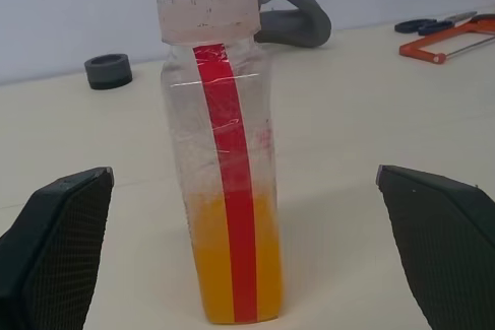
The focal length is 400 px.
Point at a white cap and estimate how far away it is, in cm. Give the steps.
Location: (214, 11)
Edge pixels: (160, 19), (258, 5)
Size in the image = √((258 - 160)² + (19 - 5)²) = 99 px
Real size ≈ 3.6 cm
Depth = focal length · real size / size in the image = 400 · 3.6 / 99 = 14.5 cm
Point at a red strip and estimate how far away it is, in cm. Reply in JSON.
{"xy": [217, 74], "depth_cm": 14.4}
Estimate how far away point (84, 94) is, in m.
0.538
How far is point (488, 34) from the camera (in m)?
0.569
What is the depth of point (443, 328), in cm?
7.6
